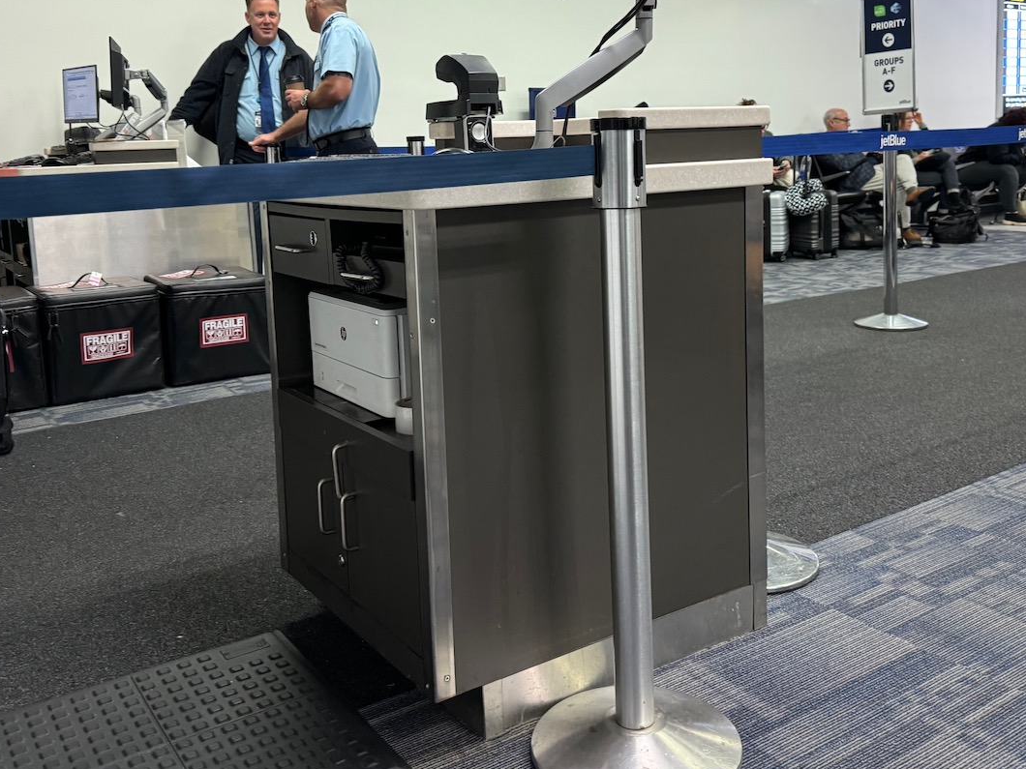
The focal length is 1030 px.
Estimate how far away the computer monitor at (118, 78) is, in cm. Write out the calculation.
Edges: (110, 36), (119, 109)
Physical size ≈ 33.3 cm
Apparent size = √((119 - 110)² + (109 - 36)²) = 74 px
Depth = focal length × physical size / apparent size = 1030 × 33.3 / 74 = 463.5 cm
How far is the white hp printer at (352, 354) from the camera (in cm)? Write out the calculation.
Edges: (372, 297), (372, 412)
Physical size ≈ 19.2 cm
Apparent size = 412 - 297 = 115 px
Depth = focal length × physical size / apparent size = 1030 × 19.2 / 115 = 172.0 cm
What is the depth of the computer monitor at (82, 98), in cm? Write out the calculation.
Edges: (79, 66), (81, 123)
Physical size ≈ 27.2 cm
Apparent size = √((81 - 79)² + (123 - 66)²) = 57 px
Depth = focal length × physical size / apparent size = 1030 × 27.2 / 57 = 491.5 cm
